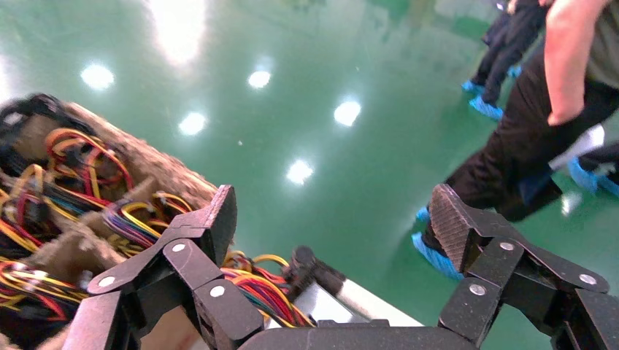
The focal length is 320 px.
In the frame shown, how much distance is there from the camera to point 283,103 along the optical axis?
2.016 meters

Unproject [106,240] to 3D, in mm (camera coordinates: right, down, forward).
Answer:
(-198, 60, 306)

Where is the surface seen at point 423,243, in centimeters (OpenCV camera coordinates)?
(51.1, 29.7, 145.7)

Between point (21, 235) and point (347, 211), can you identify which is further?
point (347, 211)

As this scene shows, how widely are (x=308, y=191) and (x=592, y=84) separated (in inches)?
43.36

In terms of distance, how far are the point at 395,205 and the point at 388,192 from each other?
0.276ft

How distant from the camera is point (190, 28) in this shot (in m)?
2.435

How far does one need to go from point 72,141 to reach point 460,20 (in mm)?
4267

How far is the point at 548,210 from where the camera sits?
5.828 feet

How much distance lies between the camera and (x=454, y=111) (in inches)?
91.76

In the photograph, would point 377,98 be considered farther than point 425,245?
Yes

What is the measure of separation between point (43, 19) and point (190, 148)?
1.611m

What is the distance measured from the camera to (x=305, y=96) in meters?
2.116

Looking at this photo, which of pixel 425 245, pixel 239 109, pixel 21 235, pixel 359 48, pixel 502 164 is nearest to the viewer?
pixel 21 235

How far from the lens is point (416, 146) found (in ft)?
6.454

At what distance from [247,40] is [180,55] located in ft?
1.831

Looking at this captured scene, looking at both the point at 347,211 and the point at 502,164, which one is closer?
the point at 502,164

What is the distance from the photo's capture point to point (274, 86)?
6.991 ft

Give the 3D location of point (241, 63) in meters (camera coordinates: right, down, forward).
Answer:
(-0.496, -0.811, 2.239)

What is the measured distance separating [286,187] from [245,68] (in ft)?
3.601

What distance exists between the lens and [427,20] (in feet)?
11.420

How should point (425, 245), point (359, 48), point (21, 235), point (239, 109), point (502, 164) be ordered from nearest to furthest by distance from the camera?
point (21, 235), point (502, 164), point (425, 245), point (239, 109), point (359, 48)

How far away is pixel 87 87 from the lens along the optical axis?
178.2 cm
